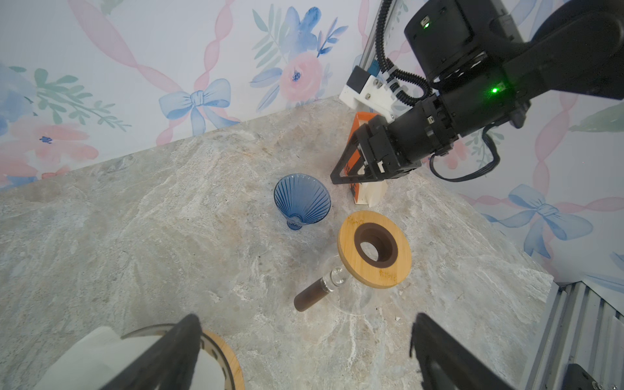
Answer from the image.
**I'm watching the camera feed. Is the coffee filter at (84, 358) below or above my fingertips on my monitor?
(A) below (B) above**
A

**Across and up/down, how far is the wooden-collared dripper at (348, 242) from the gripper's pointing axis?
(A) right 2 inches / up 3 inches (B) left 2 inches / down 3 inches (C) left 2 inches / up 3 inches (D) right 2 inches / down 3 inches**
D

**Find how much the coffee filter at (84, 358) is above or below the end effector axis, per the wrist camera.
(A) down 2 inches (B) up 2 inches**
A

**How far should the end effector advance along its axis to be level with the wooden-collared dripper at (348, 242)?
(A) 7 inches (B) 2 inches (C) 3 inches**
A

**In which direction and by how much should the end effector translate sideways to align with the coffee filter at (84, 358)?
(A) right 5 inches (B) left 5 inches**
B

